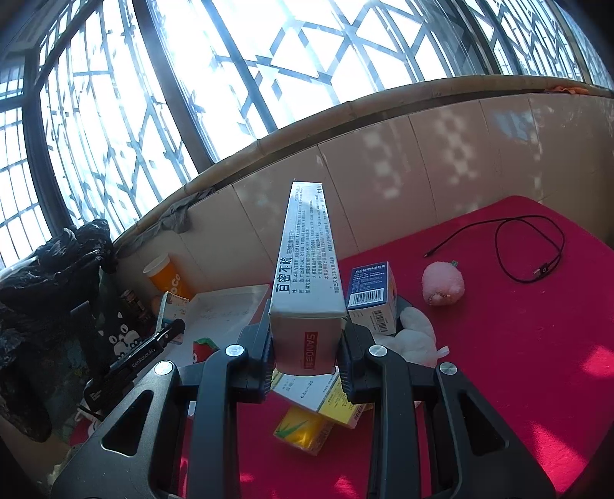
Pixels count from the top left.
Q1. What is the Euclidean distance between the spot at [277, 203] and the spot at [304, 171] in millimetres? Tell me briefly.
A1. From the spot at [277, 203] to the spot at [304, 171] it is 89 millimetres.

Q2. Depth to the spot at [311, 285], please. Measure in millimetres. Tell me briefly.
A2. The z-distance from the camera to the spot at [311, 285] is 96 millimetres.

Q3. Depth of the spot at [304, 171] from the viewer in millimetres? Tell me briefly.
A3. The spot at [304, 171] lies at roughly 457 millimetres from the camera.

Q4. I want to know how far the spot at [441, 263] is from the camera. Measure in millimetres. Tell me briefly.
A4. The depth of the spot at [441, 263] is 305 millimetres.

